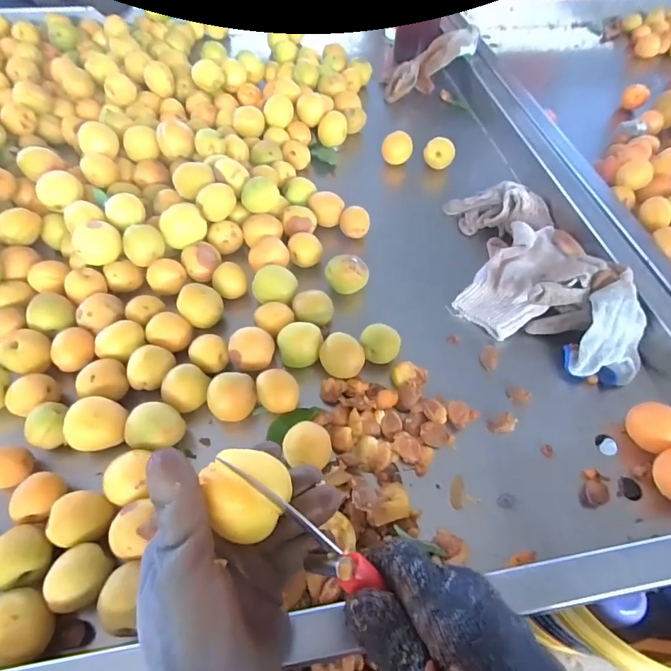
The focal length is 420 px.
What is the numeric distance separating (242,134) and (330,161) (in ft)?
0.442

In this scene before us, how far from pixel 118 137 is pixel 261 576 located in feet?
1.873

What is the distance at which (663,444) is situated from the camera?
0.364 m

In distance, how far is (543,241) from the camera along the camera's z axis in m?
0.468

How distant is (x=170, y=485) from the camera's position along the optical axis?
0.198 meters

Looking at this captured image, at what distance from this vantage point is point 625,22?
1034 mm

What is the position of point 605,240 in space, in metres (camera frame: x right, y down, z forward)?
(0.308, -0.109, 0.481)

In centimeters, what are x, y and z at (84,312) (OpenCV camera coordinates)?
(-24.4, -2.2, 41.0)

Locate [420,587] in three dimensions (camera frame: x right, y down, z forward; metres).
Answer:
(0.038, 0.113, 0.190)

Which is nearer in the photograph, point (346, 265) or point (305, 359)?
point (305, 359)

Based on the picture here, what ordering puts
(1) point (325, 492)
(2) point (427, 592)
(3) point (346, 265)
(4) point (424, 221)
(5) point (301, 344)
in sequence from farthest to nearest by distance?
(4) point (424, 221), (3) point (346, 265), (5) point (301, 344), (1) point (325, 492), (2) point (427, 592)

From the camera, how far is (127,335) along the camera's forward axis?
0.406m

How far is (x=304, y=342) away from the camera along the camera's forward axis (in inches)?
16.02

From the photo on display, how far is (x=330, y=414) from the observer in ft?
1.263

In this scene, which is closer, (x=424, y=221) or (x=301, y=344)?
(x=301, y=344)

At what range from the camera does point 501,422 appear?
38.9 centimetres

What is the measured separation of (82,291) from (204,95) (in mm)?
426

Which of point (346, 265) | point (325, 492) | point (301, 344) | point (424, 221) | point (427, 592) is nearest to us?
point (427, 592)

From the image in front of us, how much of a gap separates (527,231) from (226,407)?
0.378 meters

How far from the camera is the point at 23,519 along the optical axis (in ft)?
1.030

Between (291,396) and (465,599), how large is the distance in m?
0.230

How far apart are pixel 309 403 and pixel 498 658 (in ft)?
0.941
